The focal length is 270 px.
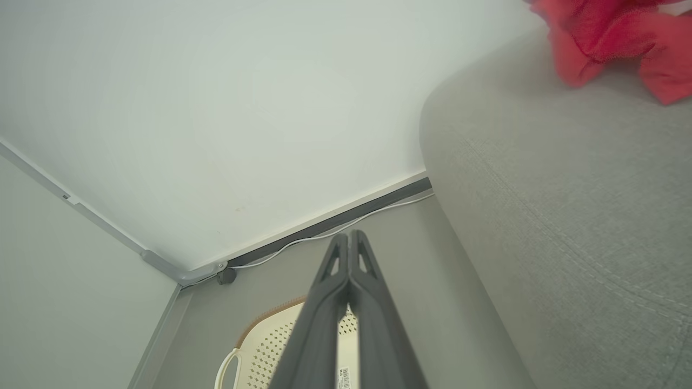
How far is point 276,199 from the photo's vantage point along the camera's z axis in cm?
83.4

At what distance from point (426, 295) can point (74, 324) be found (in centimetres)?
88.0

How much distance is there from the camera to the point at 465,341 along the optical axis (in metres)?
0.483

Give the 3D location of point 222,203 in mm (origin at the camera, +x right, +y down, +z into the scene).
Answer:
(-380, -37, 829)

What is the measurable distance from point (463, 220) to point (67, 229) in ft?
3.284

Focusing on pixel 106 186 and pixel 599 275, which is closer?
pixel 599 275

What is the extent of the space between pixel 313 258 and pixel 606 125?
73.6 cm

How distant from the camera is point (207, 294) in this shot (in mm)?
981

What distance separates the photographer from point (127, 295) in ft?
2.626

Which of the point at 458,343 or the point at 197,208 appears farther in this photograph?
the point at 197,208

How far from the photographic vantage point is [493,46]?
0.587 metres

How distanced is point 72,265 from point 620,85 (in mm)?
1126

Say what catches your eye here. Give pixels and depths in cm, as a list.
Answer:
- clothing (611, 37): 22.0 cm
- seat (567, 205): 20.7 cm

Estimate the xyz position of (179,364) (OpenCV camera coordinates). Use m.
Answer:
(-0.502, 0.454, 0.793)

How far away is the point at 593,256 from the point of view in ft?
0.593

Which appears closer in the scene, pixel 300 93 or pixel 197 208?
pixel 300 93

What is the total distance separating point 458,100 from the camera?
0.401m

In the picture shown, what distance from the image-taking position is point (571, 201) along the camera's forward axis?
20.5cm
